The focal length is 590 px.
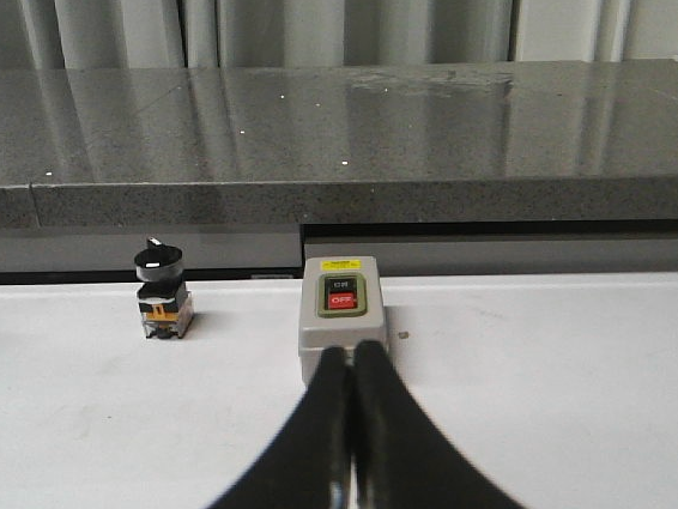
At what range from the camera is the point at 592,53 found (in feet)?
3.46

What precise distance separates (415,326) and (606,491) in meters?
0.18

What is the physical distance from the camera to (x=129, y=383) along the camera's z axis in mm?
420

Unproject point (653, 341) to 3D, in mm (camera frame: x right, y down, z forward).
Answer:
(239, 66, 452)

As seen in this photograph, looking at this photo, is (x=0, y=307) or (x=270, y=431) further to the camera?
(x=0, y=307)

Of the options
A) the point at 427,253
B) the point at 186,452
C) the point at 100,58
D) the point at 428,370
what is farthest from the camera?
the point at 100,58

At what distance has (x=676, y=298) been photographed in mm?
507

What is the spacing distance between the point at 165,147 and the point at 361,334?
0.33 metres

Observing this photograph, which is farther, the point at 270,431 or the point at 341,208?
the point at 341,208

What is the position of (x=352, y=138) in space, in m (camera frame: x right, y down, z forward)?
(0.015, -0.125, 0.631)

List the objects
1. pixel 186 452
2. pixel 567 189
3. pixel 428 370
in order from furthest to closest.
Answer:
pixel 567 189 > pixel 428 370 > pixel 186 452

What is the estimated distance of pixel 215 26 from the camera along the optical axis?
1.01m

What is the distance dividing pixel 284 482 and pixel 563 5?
1.14 meters

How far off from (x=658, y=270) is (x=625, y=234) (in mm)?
51

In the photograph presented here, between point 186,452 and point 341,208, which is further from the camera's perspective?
point 341,208

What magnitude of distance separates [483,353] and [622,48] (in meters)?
0.86

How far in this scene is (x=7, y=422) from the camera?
0.39 meters

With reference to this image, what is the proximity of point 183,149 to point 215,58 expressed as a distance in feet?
1.64

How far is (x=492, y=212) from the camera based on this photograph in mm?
516

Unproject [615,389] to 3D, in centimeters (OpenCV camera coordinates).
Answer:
(18.6, 9.1, 40.3)

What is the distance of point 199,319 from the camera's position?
0.49 metres

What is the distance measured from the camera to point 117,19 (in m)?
1.03

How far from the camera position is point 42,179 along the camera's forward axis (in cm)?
52.1
